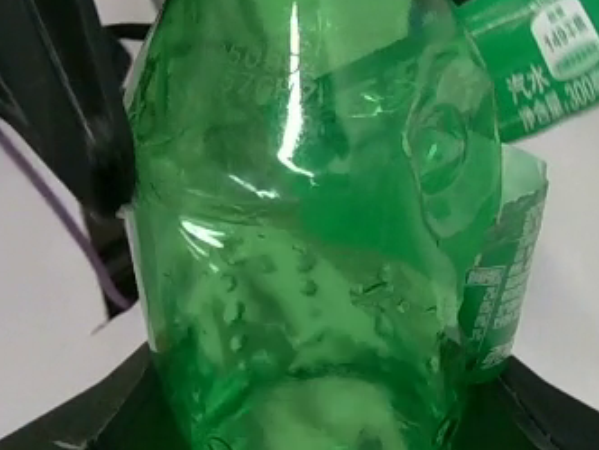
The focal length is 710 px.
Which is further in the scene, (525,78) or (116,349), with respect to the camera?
(116,349)

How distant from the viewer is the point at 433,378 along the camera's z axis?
103 millimetres

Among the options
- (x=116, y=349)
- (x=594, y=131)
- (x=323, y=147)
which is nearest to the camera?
(x=323, y=147)

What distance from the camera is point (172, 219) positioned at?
0.094m

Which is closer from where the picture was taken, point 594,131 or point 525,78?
point 525,78

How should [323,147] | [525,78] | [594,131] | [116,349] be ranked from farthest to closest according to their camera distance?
[116,349], [594,131], [525,78], [323,147]

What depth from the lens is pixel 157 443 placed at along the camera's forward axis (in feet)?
0.366

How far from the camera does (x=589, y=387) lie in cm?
37.5

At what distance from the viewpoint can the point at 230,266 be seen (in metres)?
0.093

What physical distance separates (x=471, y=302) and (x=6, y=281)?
578mm

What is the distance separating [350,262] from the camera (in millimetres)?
91

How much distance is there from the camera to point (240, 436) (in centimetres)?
10.3

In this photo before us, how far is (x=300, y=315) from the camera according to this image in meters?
0.094

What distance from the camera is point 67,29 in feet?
0.287

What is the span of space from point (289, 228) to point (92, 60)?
0.103 ft

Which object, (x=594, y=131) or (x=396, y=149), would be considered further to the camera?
(x=594, y=131)

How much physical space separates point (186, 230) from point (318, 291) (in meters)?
0.019

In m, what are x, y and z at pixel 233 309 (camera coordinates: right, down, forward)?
(-0.009, 0.011, 0.095)

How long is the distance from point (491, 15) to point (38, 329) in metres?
0.512

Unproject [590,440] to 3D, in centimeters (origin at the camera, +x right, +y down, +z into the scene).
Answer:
(3.5, 2.6, 8.3)

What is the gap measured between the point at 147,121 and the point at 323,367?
4.1cm

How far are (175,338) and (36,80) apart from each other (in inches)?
1.59

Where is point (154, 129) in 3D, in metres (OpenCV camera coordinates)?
(-0.019, -0.013, 0.095)
